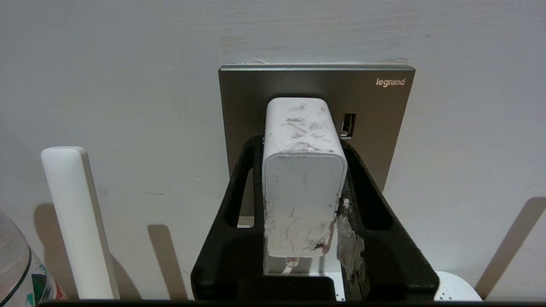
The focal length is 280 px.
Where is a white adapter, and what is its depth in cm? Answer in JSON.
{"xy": [304, 179], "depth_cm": 10.1}
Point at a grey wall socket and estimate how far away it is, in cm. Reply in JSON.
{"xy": [315, 85], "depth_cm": 12.0}
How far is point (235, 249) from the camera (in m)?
0.072
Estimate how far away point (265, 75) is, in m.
0.117
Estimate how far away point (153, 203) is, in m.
0.169
